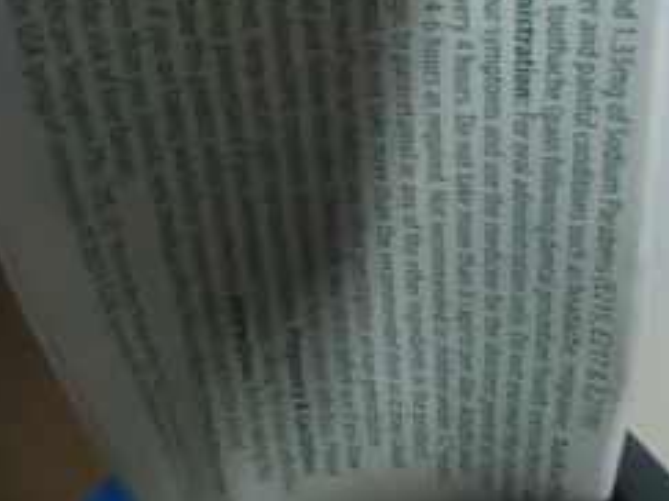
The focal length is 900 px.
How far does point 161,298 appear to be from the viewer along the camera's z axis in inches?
2.67

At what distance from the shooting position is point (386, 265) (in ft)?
0.213

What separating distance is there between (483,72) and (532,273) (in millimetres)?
15

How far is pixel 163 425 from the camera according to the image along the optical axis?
7.3 cm

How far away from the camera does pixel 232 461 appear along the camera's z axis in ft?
0.243

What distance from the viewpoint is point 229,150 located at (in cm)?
6.2

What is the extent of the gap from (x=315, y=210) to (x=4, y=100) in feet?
0.074

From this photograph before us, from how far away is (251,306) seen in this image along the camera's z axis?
0.067 m

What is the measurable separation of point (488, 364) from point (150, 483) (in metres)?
0.029

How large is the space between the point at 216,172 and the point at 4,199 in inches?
0.62

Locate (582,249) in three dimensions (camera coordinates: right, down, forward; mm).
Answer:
(18, 0, 63)

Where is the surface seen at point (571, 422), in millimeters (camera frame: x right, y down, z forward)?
(18, 13, 70)

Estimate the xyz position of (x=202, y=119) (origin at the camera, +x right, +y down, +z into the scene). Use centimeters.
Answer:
(-0.9, -0.9, 6.1)

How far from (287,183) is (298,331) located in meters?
0.012

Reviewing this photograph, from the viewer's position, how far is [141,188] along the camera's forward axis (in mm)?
64

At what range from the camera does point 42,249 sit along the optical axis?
6.7 cm

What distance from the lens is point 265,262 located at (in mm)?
66
